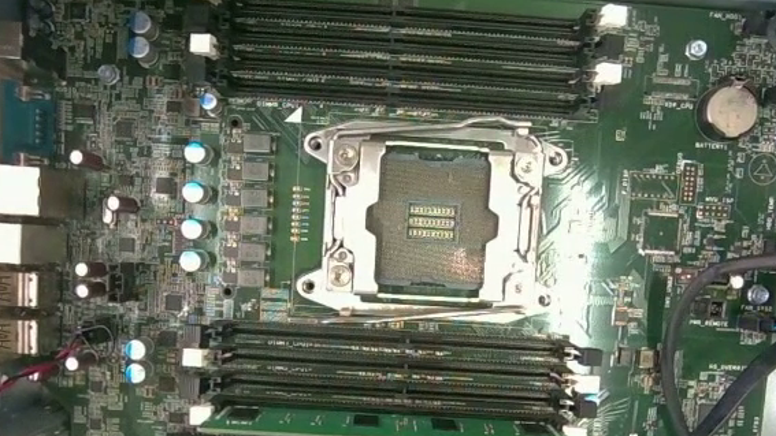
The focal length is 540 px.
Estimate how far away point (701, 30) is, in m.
0.212
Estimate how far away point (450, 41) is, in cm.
20.8
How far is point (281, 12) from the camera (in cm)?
20.7
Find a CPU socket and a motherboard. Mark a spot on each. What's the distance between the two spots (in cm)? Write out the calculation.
CPU socket: pixel (431, 215), depth ≈ 21.3 cm
Motherboard: pixel (379, 212), depth ≈ 21.3 cm
Gap across the image ≈ 2.1 cm
Depth gap = 21.3 − 21.3 = 0.0 cm
Straight-line distance = √(gap across the image² + depth gap²) = √(2.1² + 0.0²) = 2.1 cm
